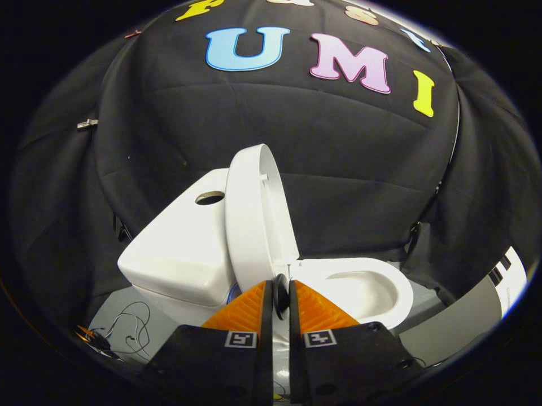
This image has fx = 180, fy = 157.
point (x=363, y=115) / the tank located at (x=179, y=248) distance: 0.755 m
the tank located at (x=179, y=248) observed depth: 0.146 m
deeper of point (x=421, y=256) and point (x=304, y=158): Point (x=421, y=256)
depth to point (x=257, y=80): 0.511 m
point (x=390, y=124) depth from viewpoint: 0.589 m
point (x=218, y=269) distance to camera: 0.130 m
